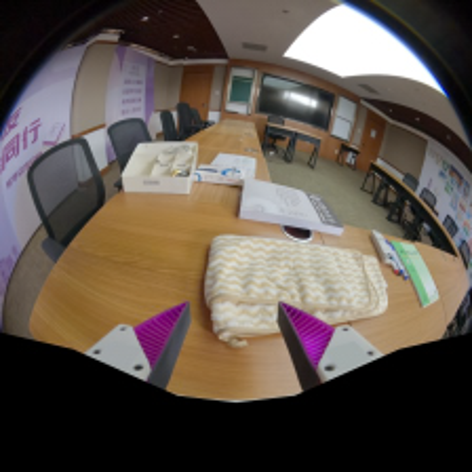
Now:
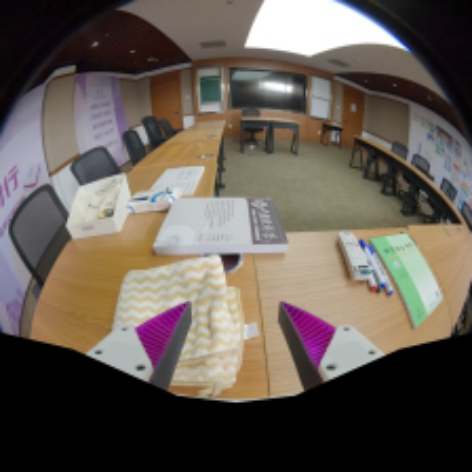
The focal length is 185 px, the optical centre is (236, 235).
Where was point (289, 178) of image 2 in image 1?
[305, 189]
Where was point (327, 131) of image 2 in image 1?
[344, 152]
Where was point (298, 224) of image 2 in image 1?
hidden
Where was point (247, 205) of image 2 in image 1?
[306, 196]
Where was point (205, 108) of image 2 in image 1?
[232, 107]
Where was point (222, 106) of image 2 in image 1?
[249, 108]
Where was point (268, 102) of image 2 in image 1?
[292, 113]
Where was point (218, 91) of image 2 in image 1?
[248, 93]
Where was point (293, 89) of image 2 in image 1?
[318, 105]
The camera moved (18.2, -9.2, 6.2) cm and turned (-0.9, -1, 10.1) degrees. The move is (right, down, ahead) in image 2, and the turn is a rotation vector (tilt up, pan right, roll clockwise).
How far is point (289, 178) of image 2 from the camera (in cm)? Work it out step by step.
Same point in image 1: (305, 189)
Lens distortion: too large to triangulate
Depth by eye ≈ 257.1 cm
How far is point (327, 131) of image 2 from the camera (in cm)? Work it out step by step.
Same point in image 1: (344, 152)
Lens distortion: too large to triangulate
Depth by eye ≈ 467.6 cm
